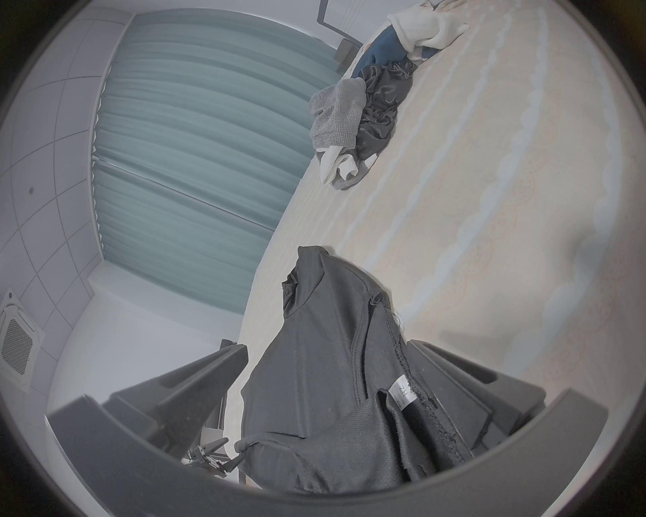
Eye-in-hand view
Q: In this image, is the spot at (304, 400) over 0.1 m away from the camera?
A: yes
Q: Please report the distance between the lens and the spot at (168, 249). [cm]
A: I'd say 168 cm.
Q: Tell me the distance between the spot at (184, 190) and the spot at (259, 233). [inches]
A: That's roughly 35 in.
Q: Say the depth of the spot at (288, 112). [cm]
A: Its depth is about 115 cm.
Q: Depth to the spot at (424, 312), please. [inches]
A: The depth is 5 in.
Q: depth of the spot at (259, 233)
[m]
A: The depth is 1.77 m.
